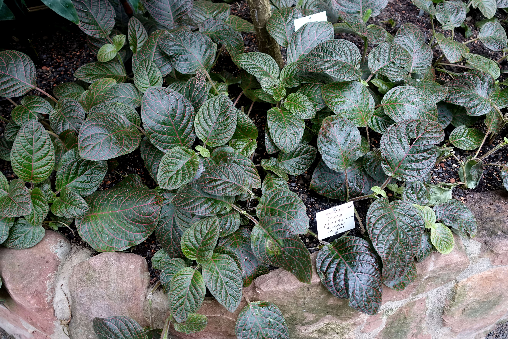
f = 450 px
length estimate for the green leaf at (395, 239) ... 16 centimeters
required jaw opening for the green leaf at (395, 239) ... 9 centimeters
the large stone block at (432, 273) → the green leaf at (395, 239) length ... 11 centimeters
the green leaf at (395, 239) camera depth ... 78 centimeters
